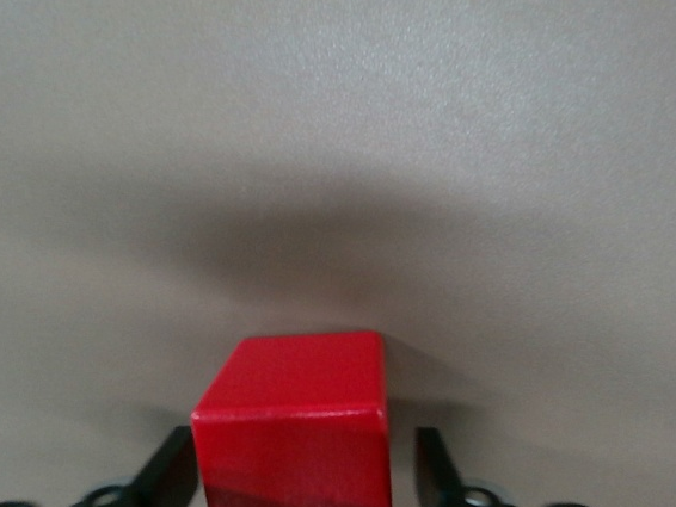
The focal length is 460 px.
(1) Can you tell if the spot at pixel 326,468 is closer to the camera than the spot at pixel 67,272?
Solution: Yes.
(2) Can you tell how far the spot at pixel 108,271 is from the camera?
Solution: 15.2 cm.
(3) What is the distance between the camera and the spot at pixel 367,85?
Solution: 13.5 cm.
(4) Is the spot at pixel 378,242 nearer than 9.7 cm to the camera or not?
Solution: No.
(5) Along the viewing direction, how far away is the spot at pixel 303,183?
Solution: 14.2 cm.
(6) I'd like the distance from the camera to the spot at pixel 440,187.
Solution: 14.0 cm.
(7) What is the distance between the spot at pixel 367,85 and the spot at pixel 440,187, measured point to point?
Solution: 3.7 cm.
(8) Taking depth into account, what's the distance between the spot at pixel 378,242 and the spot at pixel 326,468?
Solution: 6.7 cm.
